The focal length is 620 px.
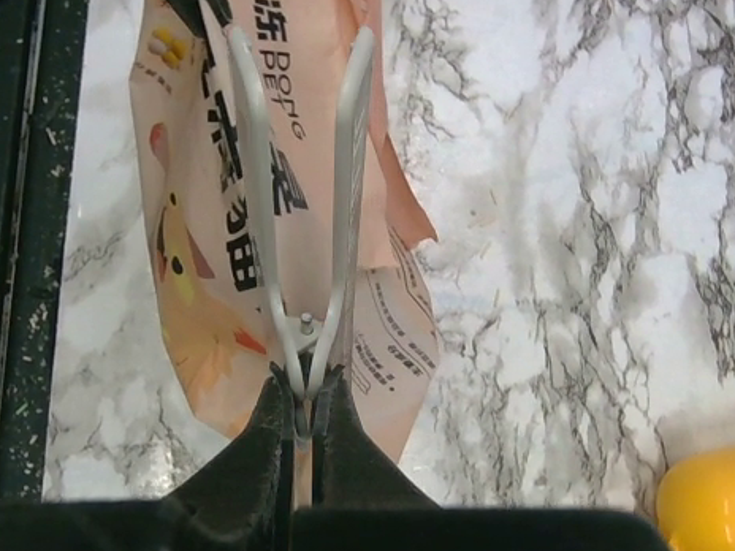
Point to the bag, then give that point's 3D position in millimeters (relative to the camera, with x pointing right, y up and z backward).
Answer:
(200, 230), at (-55, 15, -204)

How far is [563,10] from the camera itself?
382mm

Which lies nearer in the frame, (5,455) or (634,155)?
(5,455)

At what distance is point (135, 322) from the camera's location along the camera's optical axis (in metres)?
0.341

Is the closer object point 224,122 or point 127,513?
point 127,513

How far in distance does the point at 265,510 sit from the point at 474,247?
29.6 centimetres

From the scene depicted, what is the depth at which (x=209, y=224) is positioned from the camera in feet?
0.656

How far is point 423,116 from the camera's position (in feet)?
1.206

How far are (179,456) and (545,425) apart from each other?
0.203 metres

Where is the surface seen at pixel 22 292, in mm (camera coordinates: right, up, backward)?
(-203, -10, -356)

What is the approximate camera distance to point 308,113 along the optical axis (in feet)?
0.726

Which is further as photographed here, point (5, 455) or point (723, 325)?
point (723, 325)

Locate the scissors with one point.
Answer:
(347, 135)

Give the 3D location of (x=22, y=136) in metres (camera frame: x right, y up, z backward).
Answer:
(-0.203, 0.082, -0.359)

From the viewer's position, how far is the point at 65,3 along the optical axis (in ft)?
1.206

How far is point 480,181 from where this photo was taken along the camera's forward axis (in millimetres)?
364

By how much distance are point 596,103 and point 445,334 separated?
0.163m

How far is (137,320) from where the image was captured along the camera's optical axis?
0.341 meters

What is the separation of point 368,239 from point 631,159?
20.2cm
